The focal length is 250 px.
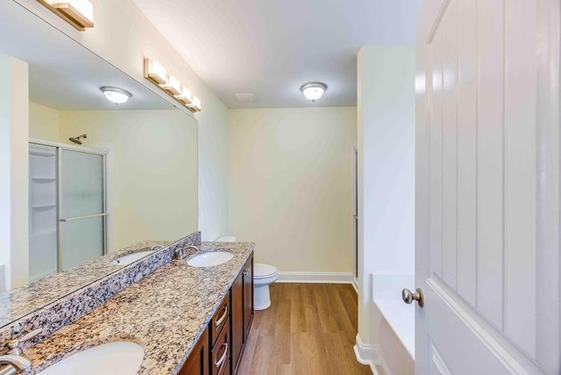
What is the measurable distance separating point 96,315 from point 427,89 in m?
1.57

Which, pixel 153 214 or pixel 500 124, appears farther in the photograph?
pixel 153 214

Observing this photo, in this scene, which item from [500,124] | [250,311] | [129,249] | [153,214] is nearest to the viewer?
[500,124]

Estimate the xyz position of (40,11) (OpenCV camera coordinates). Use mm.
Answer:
(-919, -672, 945)

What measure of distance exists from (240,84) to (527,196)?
8.43ft

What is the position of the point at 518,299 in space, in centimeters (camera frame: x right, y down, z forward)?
(45, 21, 46)

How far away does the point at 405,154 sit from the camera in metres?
1.92

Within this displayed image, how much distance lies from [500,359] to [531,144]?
1.41 feet

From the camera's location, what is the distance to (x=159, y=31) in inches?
66.5

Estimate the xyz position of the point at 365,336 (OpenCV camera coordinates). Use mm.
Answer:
(669, 1178, 1948)

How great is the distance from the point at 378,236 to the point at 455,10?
5.09ft

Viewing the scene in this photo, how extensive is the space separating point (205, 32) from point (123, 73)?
66 centimetres

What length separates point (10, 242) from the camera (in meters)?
0.87

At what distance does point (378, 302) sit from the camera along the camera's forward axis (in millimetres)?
1851

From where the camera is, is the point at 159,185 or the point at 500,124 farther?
the point at 159,185

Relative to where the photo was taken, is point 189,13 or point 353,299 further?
point 353,299

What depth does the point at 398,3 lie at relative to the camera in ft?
4.78

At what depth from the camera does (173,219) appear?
1.95 metres

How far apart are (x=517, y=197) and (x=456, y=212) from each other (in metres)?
0.23

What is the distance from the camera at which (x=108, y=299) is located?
1.17 metres

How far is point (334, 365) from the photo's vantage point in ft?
6.09

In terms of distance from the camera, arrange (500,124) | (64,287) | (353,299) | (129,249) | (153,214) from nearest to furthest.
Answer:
(500,124), (64,287), (129,249), (153,214), (353,299)

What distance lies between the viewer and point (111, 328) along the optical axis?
927 mm
